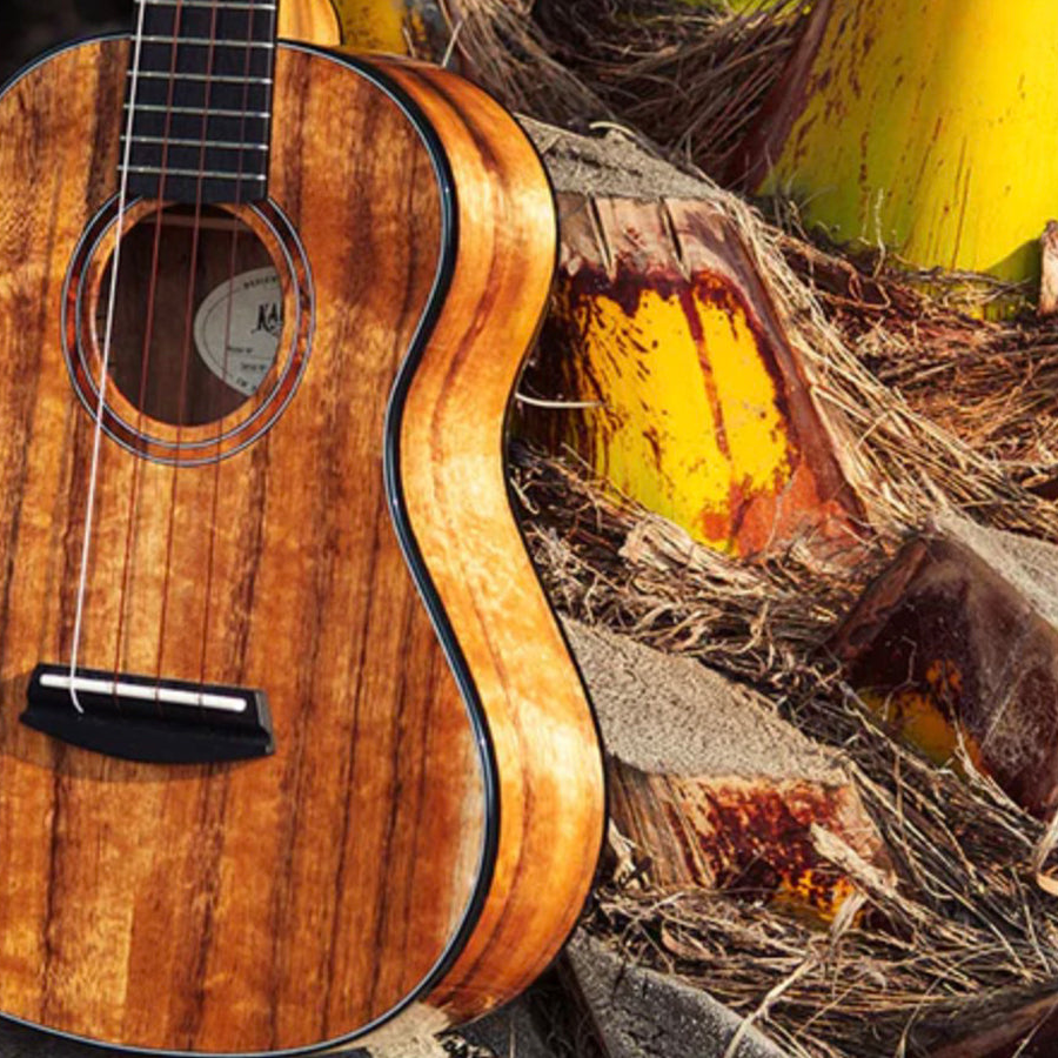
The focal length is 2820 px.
From this photo, how wide is the ukulele sound hole at x=194, y=316? [inches] No need to be exact.
3
Which is larger when measured along its greatest length, the black bridge at x=148, y=716 or the fret wire at x=195, y=144?
black bridge
How far off is the black bridge at x=148, y=716 from whoever took this picture? [inches] No need to be exact.
33
